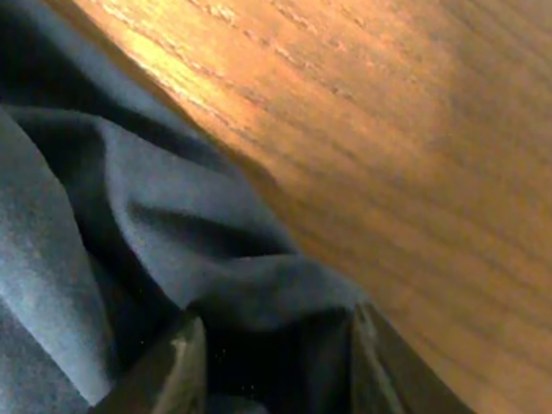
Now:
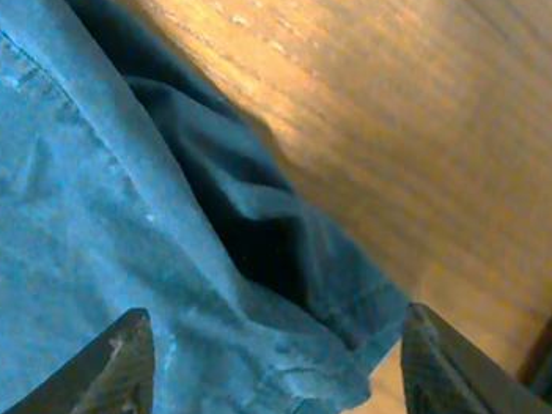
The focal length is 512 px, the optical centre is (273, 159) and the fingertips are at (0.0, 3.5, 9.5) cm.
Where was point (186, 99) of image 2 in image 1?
[130, 141]
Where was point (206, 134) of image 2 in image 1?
[159, 196]
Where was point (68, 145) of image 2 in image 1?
out of view
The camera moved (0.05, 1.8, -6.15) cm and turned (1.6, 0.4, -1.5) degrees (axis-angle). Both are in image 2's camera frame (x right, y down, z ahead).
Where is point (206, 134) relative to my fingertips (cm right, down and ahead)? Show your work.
In image 1: (159, 196)
Lens distortion: small
Without the rotation = (159, 196) rotated by (-1.6, -0.4, 1.5) degrees = (154, 207)
Parallax in y = 207 - 134 = 73 px
Pixels from centre = 207 - 159 = 48 px
Depth = (focal length * move down - pixels from centre * move ahead) / parallax = (512 * 1.8 - 48 * (-6.15)) / 73 = (921.6 - (-295.2)) / 73 = 1216.8 / 73 = 16.7 cm
Right of the camera = (x - centre x) * depth / focal length = (206 - 273) * 16.7 / 512 = -2.2 cm
Down from the camera = (y - centre y) * depth / focal length = (134 - 159) * 16.7 / 512 = -0.8 cm
Offset = (right, down, depth) - fingertips = (-2.2, -0.8, 16.7) - (0.0, 3.5, 9.5) = (-2.2, -4.3, 7.2) cm
Between the fingers? no
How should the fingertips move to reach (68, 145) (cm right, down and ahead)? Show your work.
In image 1: out of view, so can't triangulate
Depth ~ 15.7 cm
Right of the camera = (x - centre x) * depth / focal length = (68 - 273) * 15.7 / 512 = -6.3 cm
Down from the camera = (y - centre y) * depth / focal length = (145 - 159) * 15.7 / 512 = -0.4 cm
Offset = (right, down, depth) - fingertips = (-6.3, -0.4, 15.7) - (0.0, 3.5, 9.5) = (-6.3, -3.9, 6.2) cm
Between the fingers? no
